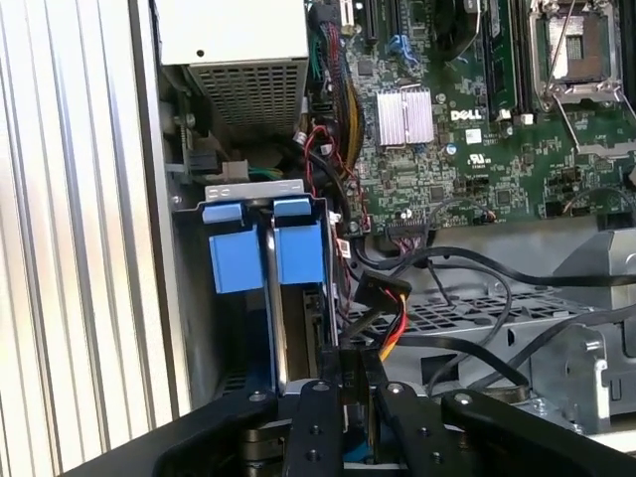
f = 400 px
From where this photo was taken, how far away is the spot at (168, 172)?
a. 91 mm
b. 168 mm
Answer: b.
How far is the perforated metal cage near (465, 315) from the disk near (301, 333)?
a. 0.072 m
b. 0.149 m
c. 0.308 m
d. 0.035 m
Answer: b.
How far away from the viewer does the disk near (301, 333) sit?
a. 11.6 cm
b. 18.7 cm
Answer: b.
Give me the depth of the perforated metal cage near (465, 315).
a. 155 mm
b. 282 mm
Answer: b.
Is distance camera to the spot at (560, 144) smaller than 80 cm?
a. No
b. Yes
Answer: b.
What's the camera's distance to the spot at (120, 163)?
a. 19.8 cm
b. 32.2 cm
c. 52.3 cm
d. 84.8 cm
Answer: b.
